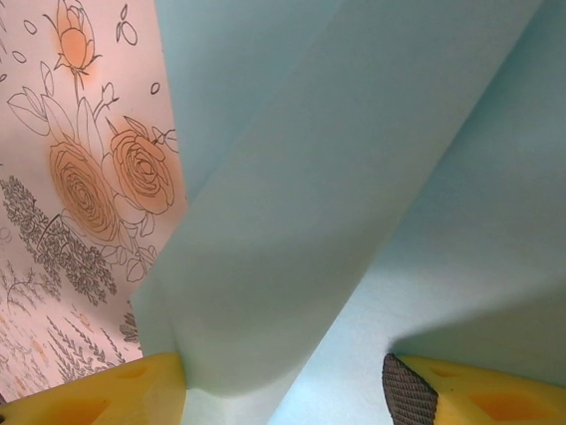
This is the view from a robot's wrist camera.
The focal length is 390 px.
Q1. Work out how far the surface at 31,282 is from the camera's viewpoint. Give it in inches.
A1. I'd estimate 8.9 in.

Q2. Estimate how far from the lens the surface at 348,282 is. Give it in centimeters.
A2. Estimated at 8.0 cm.

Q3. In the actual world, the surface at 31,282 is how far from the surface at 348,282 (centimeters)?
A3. Looks like 21.9 cm.

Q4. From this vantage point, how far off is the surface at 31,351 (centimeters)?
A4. 31.0 cm or so.

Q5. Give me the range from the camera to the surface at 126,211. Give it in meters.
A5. That's 0.129 m.

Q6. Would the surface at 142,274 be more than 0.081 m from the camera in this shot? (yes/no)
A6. Yes

